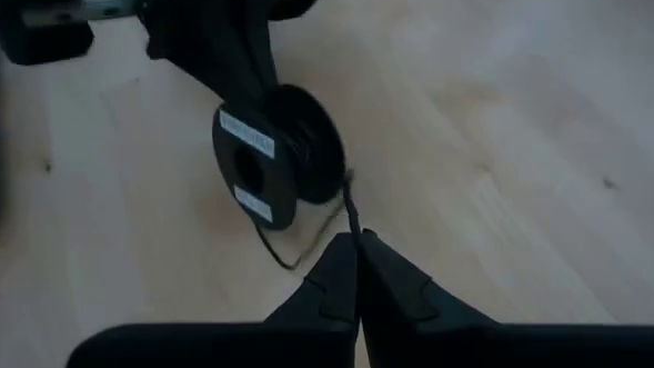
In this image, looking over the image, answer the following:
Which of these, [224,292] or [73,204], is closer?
[224,292]

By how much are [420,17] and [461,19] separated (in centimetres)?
3.1

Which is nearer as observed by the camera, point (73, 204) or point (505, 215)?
point (505, 215)

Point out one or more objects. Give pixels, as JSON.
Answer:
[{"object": "cord", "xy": [351, 210]}, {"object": "small round black spool", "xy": [269, 160]}]

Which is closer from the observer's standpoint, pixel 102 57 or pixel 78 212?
pixel 78 212

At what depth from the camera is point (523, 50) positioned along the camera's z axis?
0.26 meters

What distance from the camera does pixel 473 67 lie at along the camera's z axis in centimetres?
25.7

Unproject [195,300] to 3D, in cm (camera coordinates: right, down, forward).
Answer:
(-7.4, 6.5, 20.0)

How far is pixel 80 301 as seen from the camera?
0.21 metres

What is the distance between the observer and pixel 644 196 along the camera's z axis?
0.666 feet

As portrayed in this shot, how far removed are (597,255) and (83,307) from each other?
0.939ft

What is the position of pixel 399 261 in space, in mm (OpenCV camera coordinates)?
(17, 18, 84)

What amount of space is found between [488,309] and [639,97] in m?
0.17

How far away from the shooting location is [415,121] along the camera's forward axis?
0.789 ft

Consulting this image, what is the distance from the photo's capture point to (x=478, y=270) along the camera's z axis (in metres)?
0.19

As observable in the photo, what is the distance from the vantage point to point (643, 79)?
9.42 inches

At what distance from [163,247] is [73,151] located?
112mm

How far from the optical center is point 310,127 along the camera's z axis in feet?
0.55
